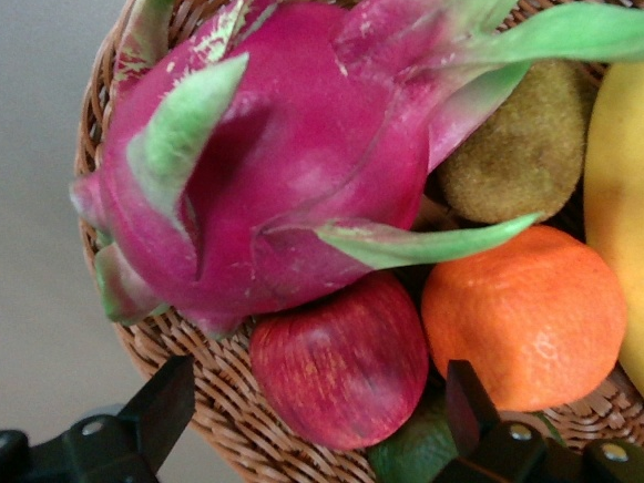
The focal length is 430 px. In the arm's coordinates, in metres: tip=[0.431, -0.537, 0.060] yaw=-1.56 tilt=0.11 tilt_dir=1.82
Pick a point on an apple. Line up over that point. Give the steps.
Apple: pixel (343, 359)
Spot straight below the gripper: (321, 384)
Gap right in the image ≈ 0.010 m
Gap up in the image ≈ 0.017 m
Image right, in the arm's axes = (cos(yaw), sin(yaw)) = (cos(-1.56), sin(-1.56)) = (0.011, -1.000)
Image up, in the arm's axes = (-sin(yaw), cos(yaw)) = (1.000, 0.011)
Move = gap right · image right + gap up · image up = 0.010 · (0.011, -1.000) + 0.017 · (1.000, 0.011) = (0.017, -0.010) m
Goal = tip + move = (0.431, -0.537) + (0.017, -0.010) = (0.448, -0.547) m
Distance to move = √(0.017² + (-0.010)²) = 0.01972 m
Lined up before moving (within 0.02 m)? 0.01972 < 0.02, so yes
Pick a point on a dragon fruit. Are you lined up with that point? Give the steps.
Dragon fruit: pixel (268, 163)
Spot straight below the gripper: (321, 384)
Gap right in the image ≈ -0.002 m
Gap up in the image ≈ 0.083 m
Image right, in the arm's axes = (cos(yaw), sin(yaw)) = (cos(-1.56), sin(-1.56)) = (0.011, -1.000)
Image up, in the arm's axes = (-sin(yaw), cos(yaw)) = (1.000, 0.011)
Move = gap right · image right + gap up · image up = -0.002 · (0.011, -1.000) + 0.083 · (1.000, 0.011) = (0.083, 0.003) m
Goal = tip + move = (0.431, -0.537) + (0.083, 0.003) = (0.514, -0.534) m
Distance to move = √(0.083² + 0.003²) = 0.083 m
Lined up (within 0.02 m)? 0.083 ≥ 0.02, so no
